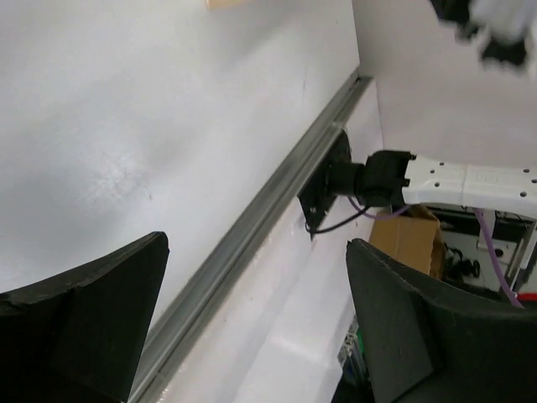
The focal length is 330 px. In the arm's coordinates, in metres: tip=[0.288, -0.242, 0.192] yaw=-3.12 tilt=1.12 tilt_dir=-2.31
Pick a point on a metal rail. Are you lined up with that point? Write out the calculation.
Metal rail: pixel (174, 335)
Spot straight below the gripper: (70, 201)
Error right in the image ≈ 0.098 m
Error up in the image ≈ -0.164 m
Image right, in the arm's axes = (cos(yaw), sin(yaw)) = (cos(-3.12), sin(-3.12)) = (-1.000, -0.022)
Image up, in the arm's axes = (-sin(yaw), cos(yaw)) = (0.022, -1.000)
Move = error right · image right + error up · image up = 0.098 · (-1.000, -0.022) + (-0.164) · (0.022, -1.000) = (-0.102, 0.162) m
New position = tip + move = (0.288, -0.242) + (-0.102, 0.162) = (0.186, -0.080) m
Distance to move = √((-0.102)² + 0.162²) = 0.191 m
Lined up (within 0.02 m)? 0.191 ≥ 0.02, so no
